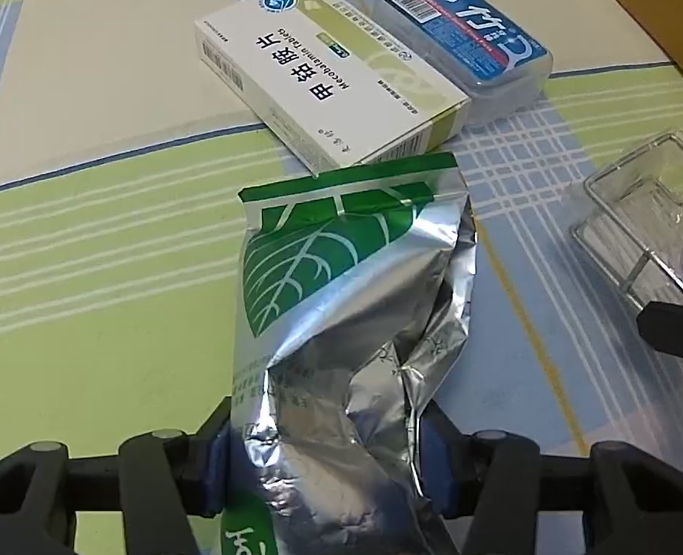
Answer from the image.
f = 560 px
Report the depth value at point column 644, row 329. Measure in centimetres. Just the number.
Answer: 16.8
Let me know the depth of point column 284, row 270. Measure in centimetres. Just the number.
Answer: 14.6
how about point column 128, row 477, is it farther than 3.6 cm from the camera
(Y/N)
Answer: Y
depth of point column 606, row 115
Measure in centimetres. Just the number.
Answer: 26.7
